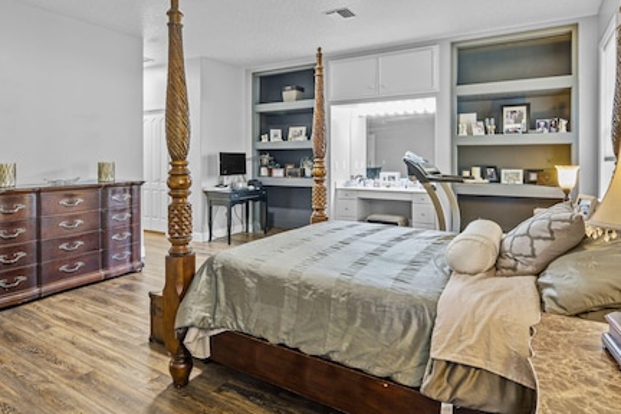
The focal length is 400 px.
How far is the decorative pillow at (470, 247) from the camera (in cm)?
179.7
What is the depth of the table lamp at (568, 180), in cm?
344.9
